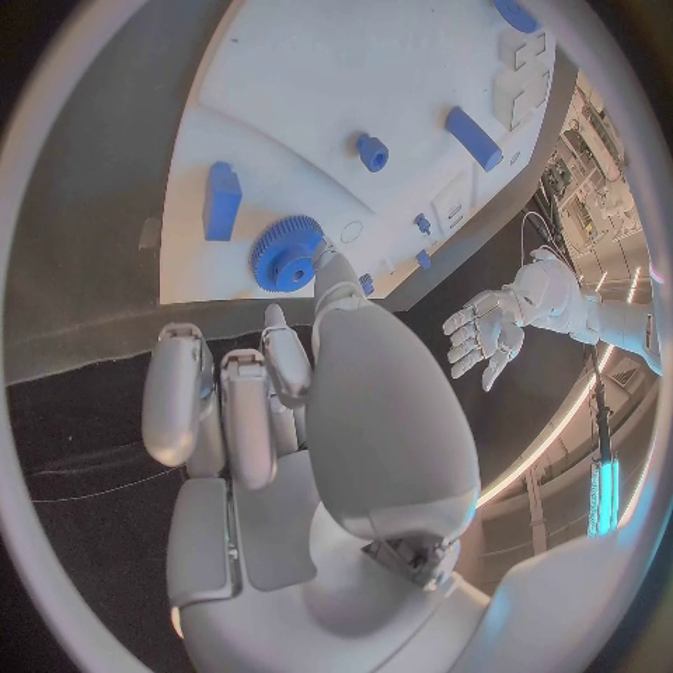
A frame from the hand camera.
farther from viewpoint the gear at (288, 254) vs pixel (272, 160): gear at (288, 254)
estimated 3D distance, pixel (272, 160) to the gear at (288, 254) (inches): 2.1
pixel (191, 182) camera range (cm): 6.5
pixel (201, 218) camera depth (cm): 8.3
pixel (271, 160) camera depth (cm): 8.0
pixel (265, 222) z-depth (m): 0.111
